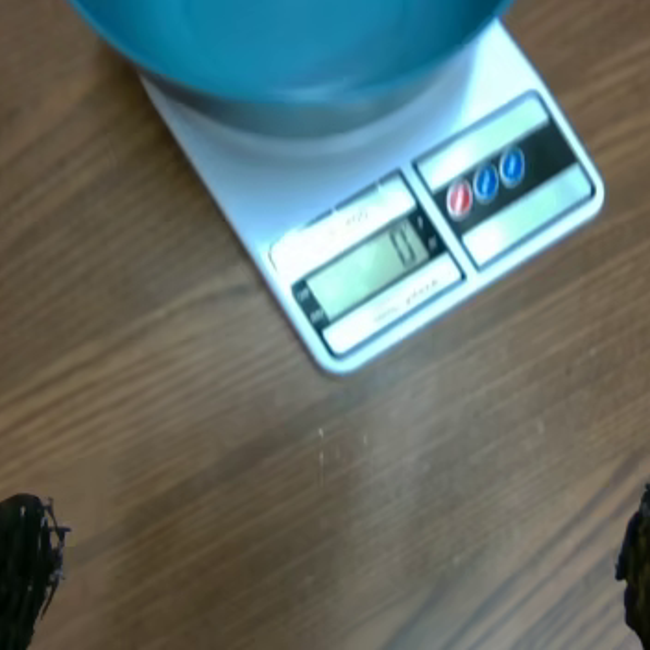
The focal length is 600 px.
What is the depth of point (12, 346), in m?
0.261
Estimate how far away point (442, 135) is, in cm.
26.1
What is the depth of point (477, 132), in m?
0.263
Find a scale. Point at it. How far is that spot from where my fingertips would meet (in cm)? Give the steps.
Where the fingertips would meet: pixel (339, 531), depth ~ 9.5 cm
Scale: pixel (386, 215), depth ~ 25.7 cm
Forward = object depth - fingertip depth = 25.7 - 9.5 = 16.2 cm
Right of the fingertips ~ 1.8 cm
Down from the fingertips ~ -7.8 cm
Total distance = sqrt(forward**2 + right**2 + down**2) = sqrt(16.2**2 + 1.8**2 + (-7.8)**2) = 18.1 cm
